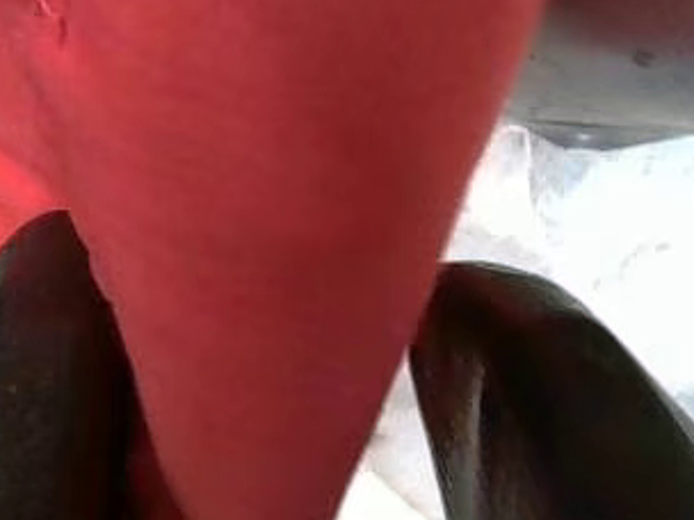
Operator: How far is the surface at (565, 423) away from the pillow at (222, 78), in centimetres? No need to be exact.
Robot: Straight line: 3cm.
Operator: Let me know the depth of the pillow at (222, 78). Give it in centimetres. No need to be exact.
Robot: 5cm or so.
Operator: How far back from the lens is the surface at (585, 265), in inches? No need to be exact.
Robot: Its depth is about 24in.
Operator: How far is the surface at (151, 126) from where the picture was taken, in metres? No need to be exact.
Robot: It's roughly 0.06m from the lens.
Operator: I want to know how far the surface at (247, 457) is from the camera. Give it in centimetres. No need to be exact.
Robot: That's 7cm.
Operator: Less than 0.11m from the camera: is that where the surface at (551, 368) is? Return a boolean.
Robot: True
